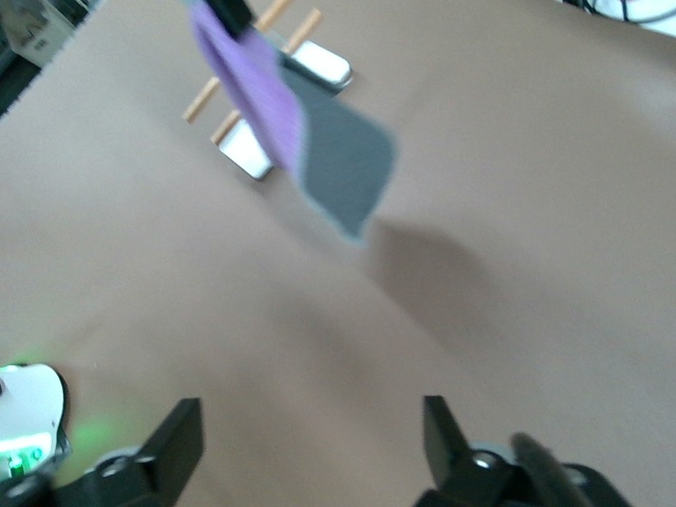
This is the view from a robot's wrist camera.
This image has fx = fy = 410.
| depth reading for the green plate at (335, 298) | green plate not found |
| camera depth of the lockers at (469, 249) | not found |
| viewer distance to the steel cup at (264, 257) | no steel cup in this image |
